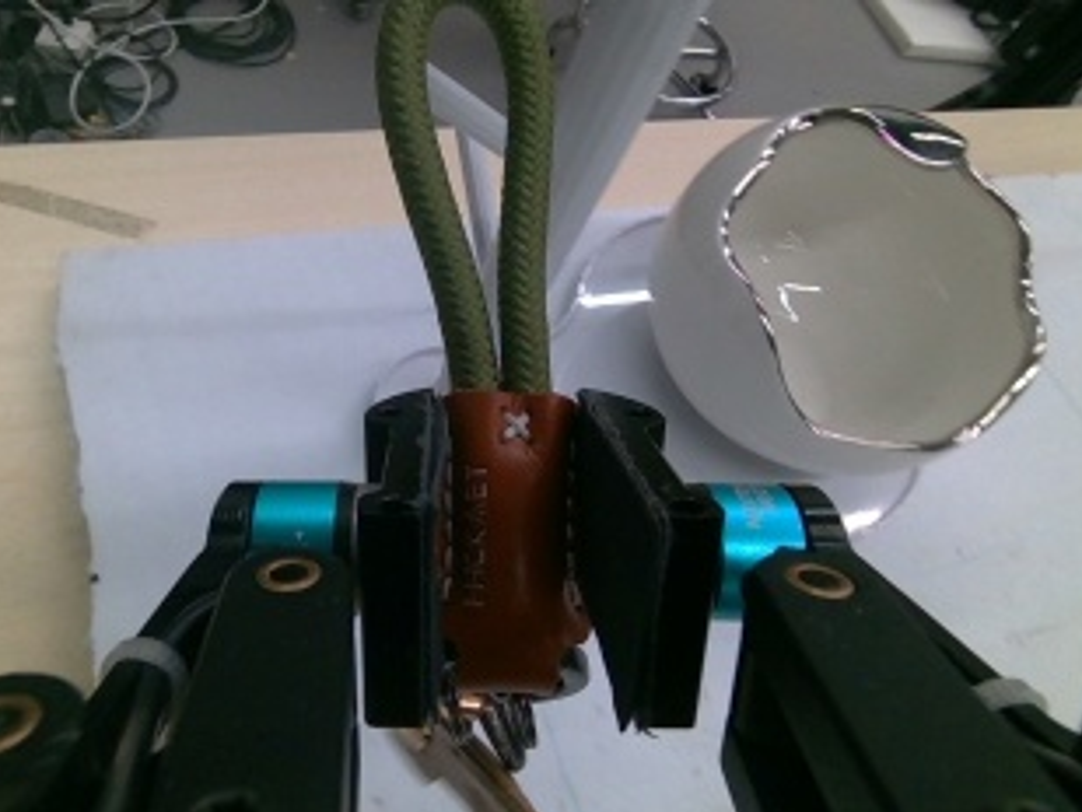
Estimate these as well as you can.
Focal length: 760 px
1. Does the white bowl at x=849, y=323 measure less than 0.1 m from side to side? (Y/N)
N
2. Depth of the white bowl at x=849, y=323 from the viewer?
roughly 318 mm
